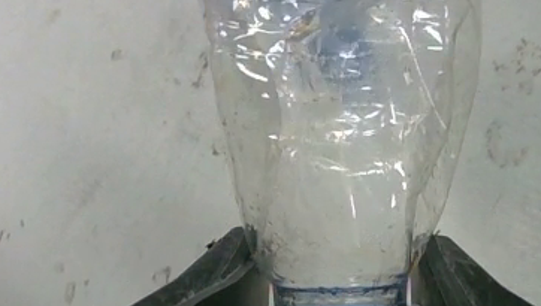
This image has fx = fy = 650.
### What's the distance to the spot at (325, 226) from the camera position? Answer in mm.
113

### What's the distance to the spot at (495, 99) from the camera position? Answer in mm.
324

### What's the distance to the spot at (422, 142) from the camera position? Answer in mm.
111

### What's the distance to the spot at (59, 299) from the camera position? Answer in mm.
391

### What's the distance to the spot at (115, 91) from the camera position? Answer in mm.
409

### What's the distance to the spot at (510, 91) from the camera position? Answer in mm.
322

